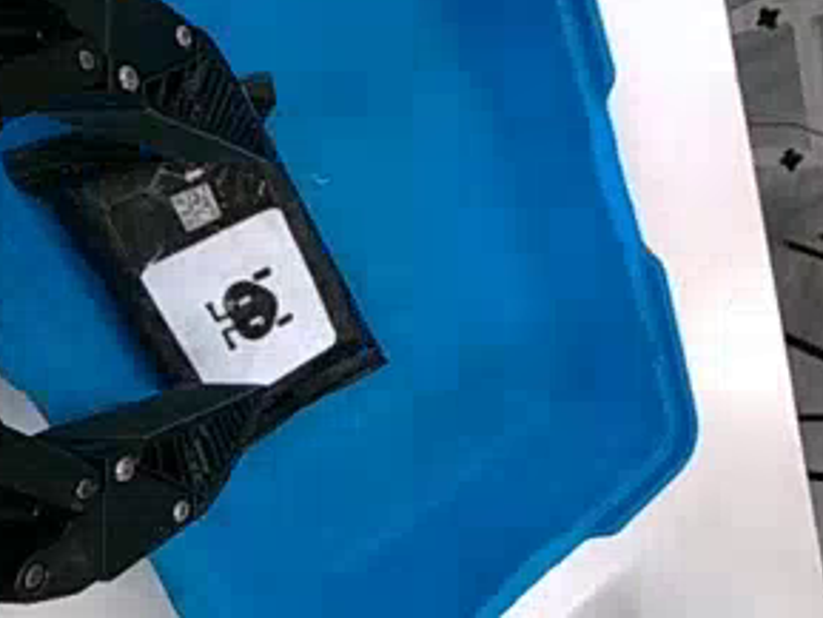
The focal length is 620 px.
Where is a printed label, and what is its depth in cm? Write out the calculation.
Position in the image: (232, 289)
Opposite edges: (208, 238), (278, 378)
Apparent size = sqrt((278 - 208)^2 + (378 - 238)^2) = 157 px
Physical size: about 6.3 cm
Distance from the camera = focal length * physical size / apparent size = 620 * 6.3 / 157 = 24.9 cm
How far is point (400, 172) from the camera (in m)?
0.296
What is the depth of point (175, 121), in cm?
14.2
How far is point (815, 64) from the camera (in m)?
1.111
